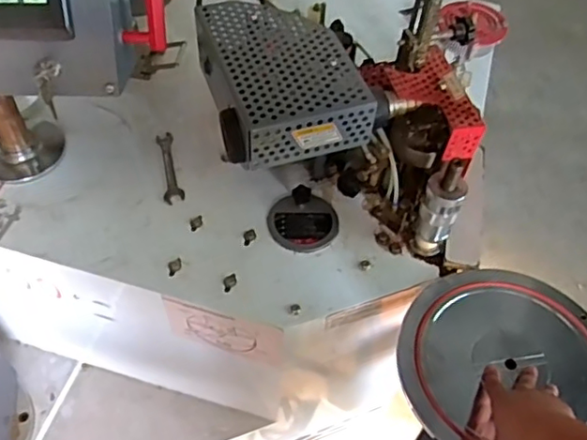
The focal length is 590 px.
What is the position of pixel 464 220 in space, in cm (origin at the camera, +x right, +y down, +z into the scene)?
(26.2, 0.1, 90.6)

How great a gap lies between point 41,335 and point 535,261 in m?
1.607

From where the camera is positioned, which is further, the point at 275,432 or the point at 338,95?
the point at 275,432

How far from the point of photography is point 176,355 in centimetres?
98.4

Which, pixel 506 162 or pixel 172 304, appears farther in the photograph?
pixel 506 162

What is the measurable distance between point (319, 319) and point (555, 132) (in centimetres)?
216.5

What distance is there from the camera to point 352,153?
948mm

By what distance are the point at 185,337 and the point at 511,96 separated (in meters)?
2.278

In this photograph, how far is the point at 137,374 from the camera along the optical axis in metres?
1.132

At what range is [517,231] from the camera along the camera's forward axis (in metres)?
2.058

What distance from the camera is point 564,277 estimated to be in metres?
2.031

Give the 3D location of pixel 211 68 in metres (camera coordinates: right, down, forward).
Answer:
(-0.117, -0.214, 0.851)

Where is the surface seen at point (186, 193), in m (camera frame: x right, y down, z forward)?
(-0.170, -0.041, 0.935)

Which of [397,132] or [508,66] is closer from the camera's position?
[397,132]

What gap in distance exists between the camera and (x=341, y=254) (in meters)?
0.879

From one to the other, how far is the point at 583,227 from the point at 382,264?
5.170ft

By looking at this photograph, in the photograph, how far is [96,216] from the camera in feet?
2.957

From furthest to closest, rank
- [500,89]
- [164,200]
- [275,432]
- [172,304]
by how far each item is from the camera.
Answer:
[500,89] > [275,432] > [164,200] > [172,304]

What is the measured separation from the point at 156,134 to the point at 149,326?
32.5cm

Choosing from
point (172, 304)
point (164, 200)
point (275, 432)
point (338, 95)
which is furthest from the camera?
point (275, 432)

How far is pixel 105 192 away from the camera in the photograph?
930 mm

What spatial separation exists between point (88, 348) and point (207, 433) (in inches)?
11.13

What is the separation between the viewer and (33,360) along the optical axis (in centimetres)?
116.2
